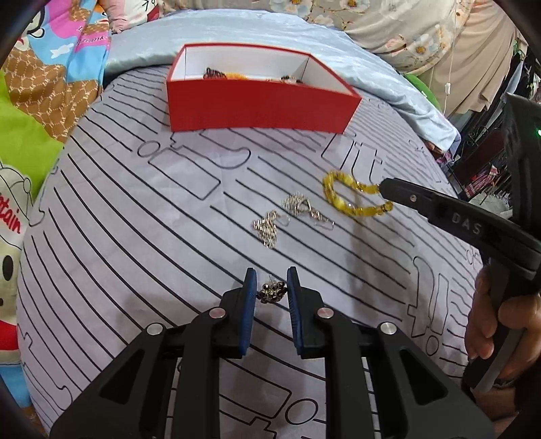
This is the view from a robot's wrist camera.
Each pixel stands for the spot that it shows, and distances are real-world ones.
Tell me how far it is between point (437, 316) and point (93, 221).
Roughly 0.365 m.
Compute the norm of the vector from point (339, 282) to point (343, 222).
Roughly 0.061 m.
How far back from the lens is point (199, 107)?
Roughly 0.185 m.
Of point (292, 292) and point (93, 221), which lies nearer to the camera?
Point (292, 292).
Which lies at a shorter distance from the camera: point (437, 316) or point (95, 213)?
Point (95, 213).
